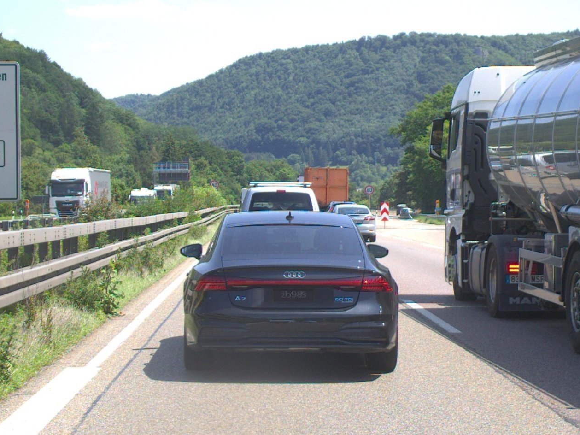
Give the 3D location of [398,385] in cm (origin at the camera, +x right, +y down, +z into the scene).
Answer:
(91, 140, 1324)

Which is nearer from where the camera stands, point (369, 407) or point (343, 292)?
point (369, 407)

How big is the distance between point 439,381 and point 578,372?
1.59 meters

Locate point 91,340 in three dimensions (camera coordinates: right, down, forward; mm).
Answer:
(-2133, 1308, 16931)

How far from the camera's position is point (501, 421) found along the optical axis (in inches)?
434

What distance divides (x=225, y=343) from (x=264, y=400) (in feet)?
2.28

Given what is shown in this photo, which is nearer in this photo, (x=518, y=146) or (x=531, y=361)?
(x=531, y=361)

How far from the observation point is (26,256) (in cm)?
1915

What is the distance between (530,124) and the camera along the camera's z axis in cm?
1982

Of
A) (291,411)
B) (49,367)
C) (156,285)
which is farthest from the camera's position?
(156,285)

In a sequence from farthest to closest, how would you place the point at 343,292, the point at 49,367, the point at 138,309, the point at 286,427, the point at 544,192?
the point at 138,309
the point at 544,192
the point at 49,367
the point at 343,292
the point at 286,427

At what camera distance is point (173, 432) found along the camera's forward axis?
1043 centimetres

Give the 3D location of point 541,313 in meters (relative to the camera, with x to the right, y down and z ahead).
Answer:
(3.17, 1.20, 19.89)

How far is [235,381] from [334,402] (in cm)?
143

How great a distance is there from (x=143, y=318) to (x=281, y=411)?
8.81 metres

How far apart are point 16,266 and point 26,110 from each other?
5991mm

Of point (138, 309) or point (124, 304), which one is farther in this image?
point (138, 309)

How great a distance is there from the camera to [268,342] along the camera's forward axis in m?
12.5

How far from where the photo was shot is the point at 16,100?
2284cm

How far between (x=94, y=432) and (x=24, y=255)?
9.10 metres

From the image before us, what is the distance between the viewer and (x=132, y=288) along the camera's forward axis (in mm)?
23578

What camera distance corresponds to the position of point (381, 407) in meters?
11.8

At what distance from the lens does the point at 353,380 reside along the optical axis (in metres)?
13.4
